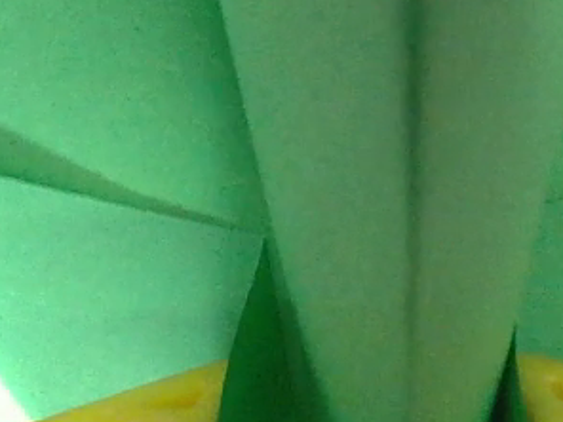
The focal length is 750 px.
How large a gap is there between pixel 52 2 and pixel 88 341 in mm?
40

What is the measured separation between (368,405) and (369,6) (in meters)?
0.04

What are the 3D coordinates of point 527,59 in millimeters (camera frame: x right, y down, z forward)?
(26, -16, 77)

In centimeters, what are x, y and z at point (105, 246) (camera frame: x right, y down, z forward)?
(-2.0, 0.4, 9.1)

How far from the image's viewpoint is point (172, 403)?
8.3 cm

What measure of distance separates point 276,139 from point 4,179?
0.109 feet

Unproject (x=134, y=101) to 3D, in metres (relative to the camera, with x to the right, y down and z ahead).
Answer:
(-0.017, -0.013, 0.086)

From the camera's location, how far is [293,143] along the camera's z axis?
7.7 centimetres

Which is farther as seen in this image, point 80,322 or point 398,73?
point 80,322

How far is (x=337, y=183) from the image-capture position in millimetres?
76

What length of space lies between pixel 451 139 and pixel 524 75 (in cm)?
1.2

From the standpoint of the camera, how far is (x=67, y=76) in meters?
0.09

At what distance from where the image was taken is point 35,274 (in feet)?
0.31

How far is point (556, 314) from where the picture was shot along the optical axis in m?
0.09

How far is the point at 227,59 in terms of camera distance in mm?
84

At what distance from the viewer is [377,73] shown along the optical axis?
2.78 inches

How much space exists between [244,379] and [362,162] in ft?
0.10

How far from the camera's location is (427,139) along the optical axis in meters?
0.07
